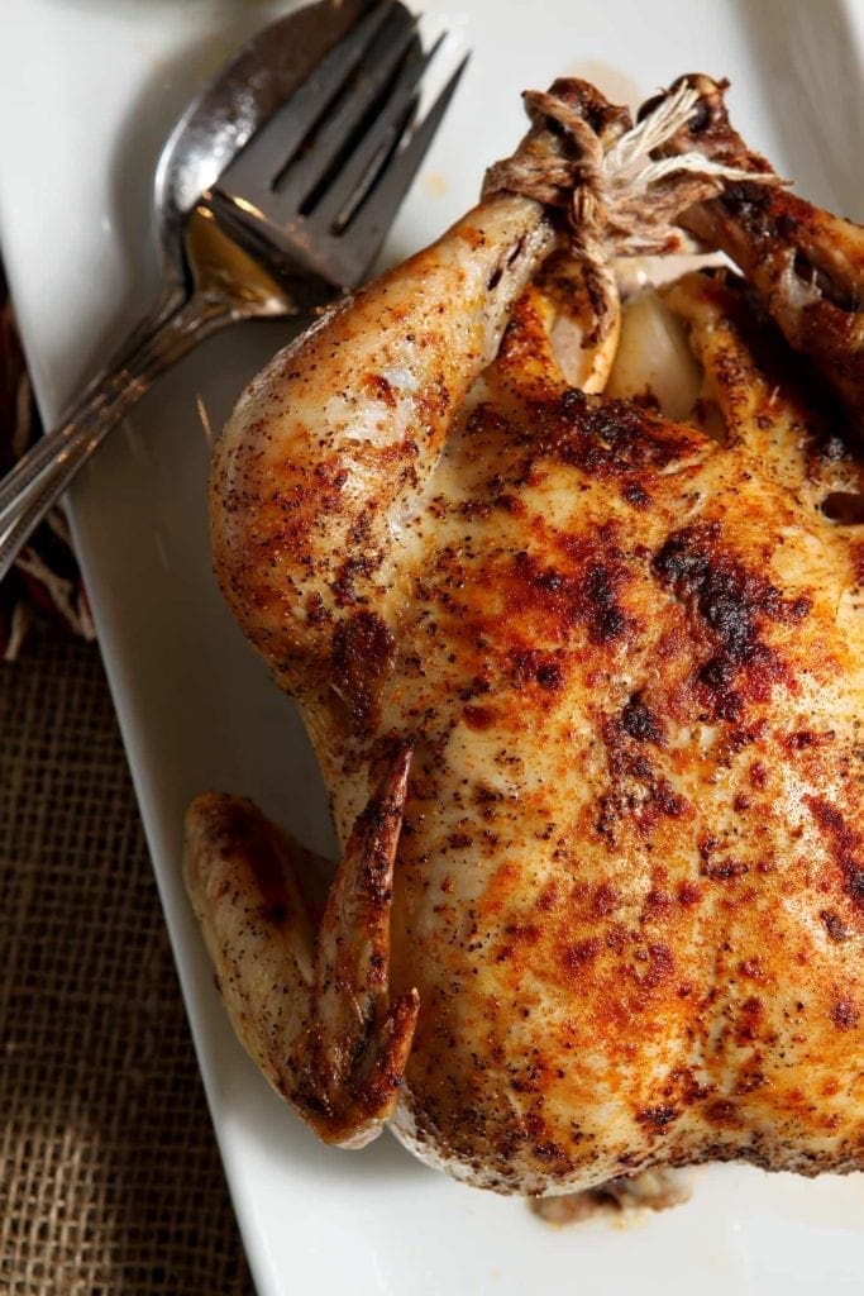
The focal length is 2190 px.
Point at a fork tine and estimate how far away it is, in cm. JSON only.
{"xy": [397, 179], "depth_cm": 53.0}
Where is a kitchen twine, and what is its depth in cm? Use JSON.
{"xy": [612, 172], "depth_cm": 47.1}
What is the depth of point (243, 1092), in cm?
49.2
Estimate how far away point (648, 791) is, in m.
0.421
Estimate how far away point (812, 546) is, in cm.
44.1
